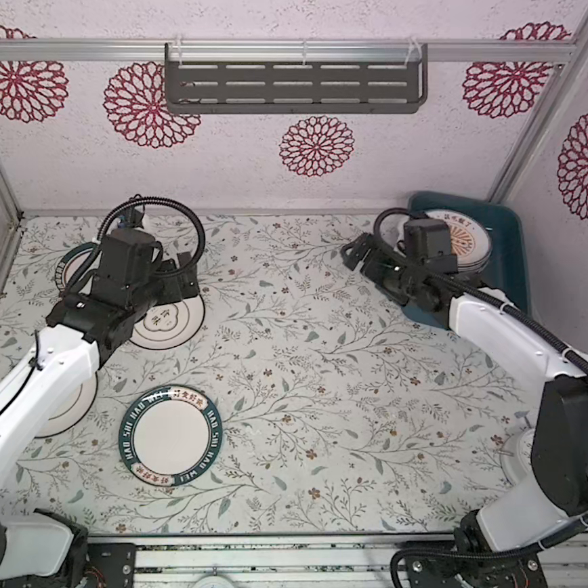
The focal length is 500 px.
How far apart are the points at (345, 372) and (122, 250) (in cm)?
56.0
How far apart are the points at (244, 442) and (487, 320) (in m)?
0.47
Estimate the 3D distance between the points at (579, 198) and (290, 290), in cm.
59.5
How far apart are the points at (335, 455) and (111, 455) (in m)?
0.39
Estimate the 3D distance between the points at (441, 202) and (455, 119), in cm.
20.5
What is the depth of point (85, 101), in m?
1.05
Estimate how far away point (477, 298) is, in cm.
62.2
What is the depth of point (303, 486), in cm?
83.6
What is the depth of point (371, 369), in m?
0.98
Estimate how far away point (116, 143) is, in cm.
113.7
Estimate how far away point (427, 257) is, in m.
0.71
